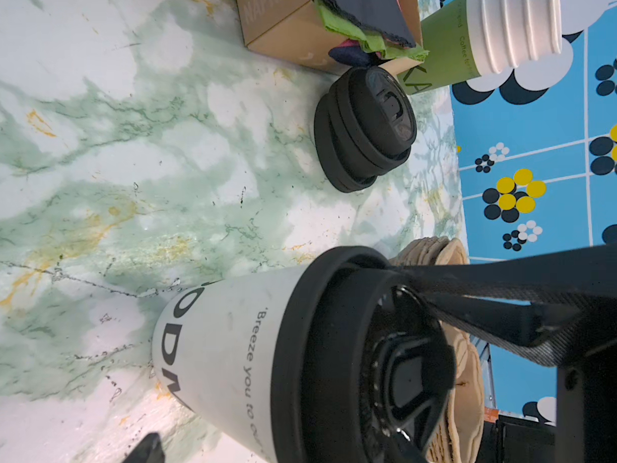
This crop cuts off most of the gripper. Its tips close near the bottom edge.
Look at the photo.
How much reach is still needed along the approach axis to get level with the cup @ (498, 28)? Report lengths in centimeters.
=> 31.6cm.
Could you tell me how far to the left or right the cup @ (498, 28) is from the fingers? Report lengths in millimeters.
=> Right by 220mm.
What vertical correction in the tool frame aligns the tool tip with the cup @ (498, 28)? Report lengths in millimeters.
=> Up by 123mm.
